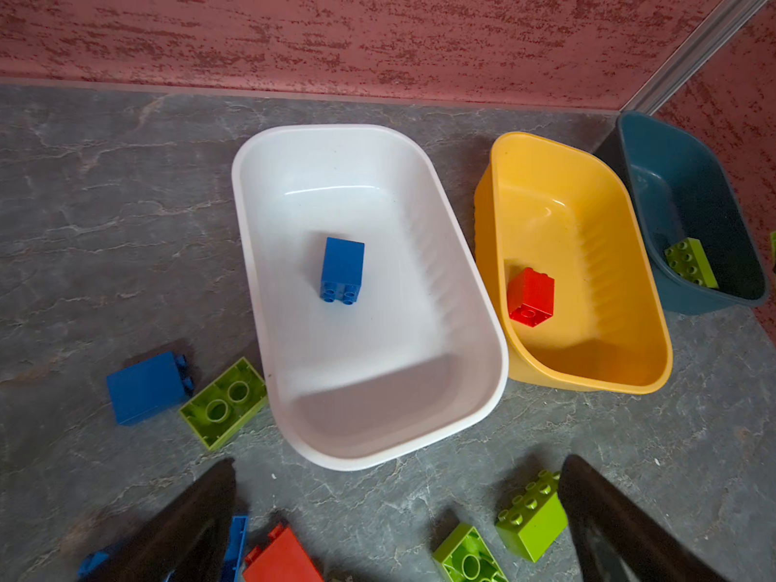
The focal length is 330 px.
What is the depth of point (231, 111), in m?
0.342
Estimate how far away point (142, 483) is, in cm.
20.7
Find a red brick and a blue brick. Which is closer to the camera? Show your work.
Red brick: pixel (531, 297), depth ≈ 30.2 cm
Blue brick: pixel (342, 269), depth ≈ 26.2 cm
Compare the depths: 26.2 < 30.2
Answer: blue brick
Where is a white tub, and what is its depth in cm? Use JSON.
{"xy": [440, 302], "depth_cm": 30.2}
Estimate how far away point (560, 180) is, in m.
0.385
